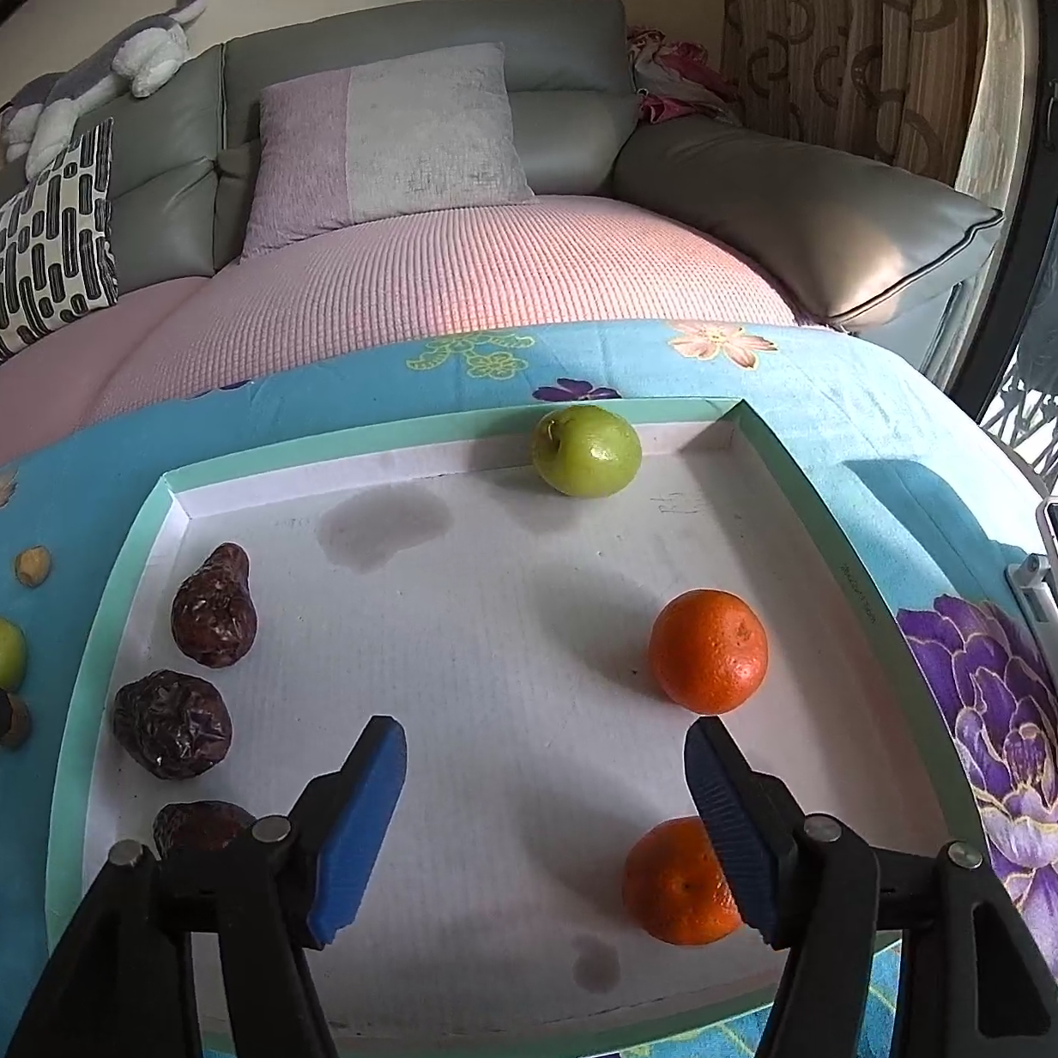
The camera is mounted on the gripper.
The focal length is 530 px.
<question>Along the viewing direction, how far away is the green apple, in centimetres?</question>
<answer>19.6</answer>
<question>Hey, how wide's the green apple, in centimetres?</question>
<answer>4.5</answer>
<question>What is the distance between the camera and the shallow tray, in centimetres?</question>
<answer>18.0</answer>
